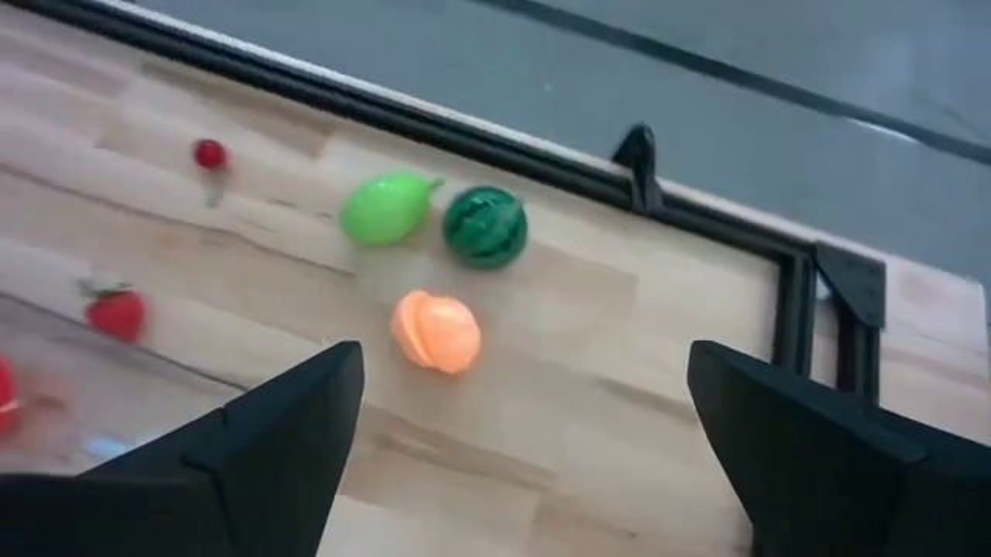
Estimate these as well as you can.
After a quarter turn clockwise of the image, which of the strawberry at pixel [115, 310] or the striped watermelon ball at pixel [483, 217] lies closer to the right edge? The striped watermelon ball
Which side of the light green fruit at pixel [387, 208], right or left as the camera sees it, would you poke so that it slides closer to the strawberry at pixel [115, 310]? Right
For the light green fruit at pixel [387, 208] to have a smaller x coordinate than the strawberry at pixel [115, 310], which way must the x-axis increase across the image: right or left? Left
